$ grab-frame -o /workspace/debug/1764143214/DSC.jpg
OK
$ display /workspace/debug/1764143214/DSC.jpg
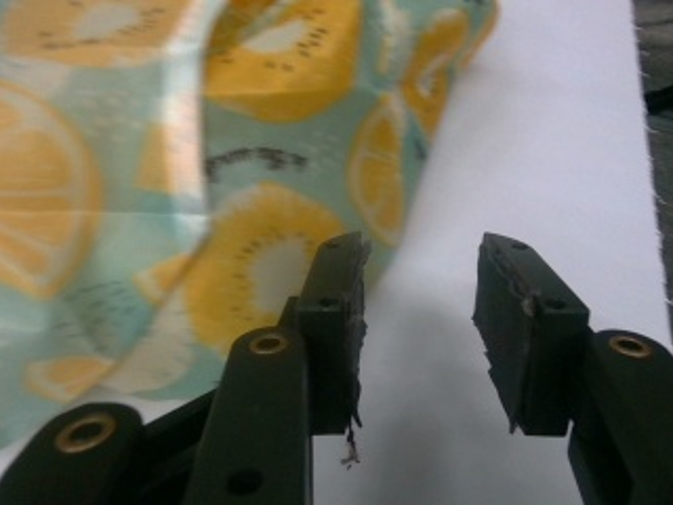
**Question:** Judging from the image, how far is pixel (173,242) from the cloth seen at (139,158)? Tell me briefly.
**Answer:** Around 0.020 m, point to point.

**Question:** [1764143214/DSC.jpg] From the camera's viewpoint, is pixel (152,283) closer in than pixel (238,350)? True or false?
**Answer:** False.

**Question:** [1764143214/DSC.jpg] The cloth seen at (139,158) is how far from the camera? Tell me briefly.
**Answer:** Roughly 0.105 m from the viewpoint.

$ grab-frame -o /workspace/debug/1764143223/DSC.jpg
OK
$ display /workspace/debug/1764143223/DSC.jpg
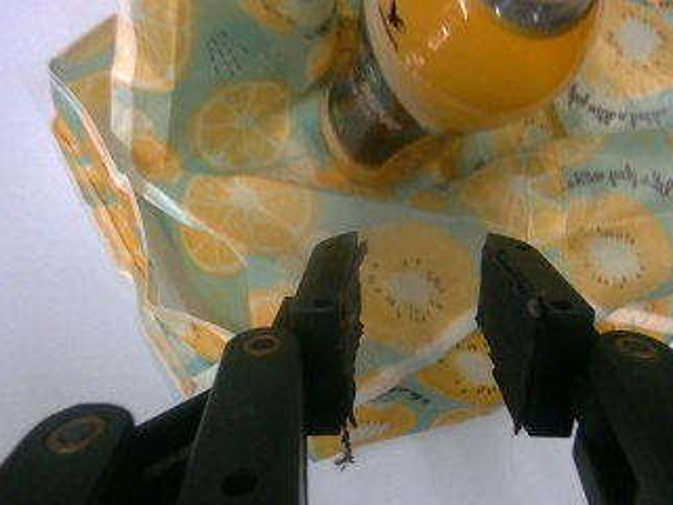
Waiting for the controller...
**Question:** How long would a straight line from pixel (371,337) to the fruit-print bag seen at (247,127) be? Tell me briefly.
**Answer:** roughly 0.113 m

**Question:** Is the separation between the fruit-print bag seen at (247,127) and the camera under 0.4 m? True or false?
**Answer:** True.

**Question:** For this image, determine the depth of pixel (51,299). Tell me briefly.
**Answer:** Depth: 0.209 m.

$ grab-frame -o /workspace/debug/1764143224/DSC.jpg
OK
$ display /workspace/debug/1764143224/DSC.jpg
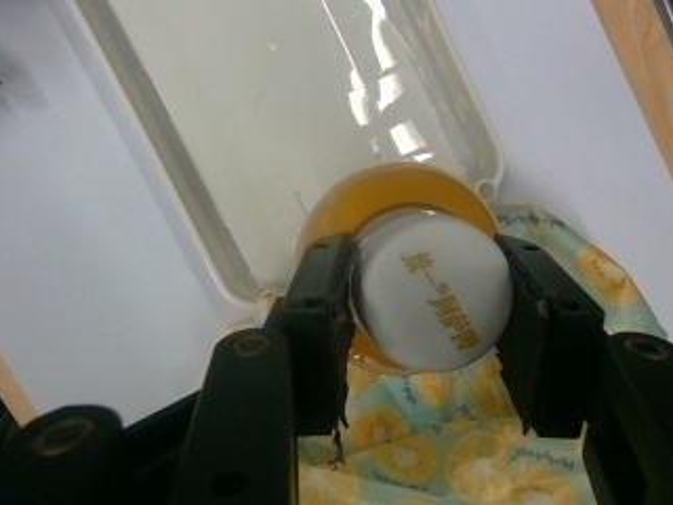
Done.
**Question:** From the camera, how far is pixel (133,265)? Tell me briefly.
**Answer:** Roughly 0.318 m from the viewpoint.

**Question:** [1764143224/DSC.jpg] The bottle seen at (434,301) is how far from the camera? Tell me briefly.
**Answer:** Maybe 0.091 m.

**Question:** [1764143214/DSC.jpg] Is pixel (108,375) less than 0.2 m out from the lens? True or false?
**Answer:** True.

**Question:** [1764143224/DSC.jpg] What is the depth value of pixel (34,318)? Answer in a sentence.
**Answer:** The depth is 0.314 m.

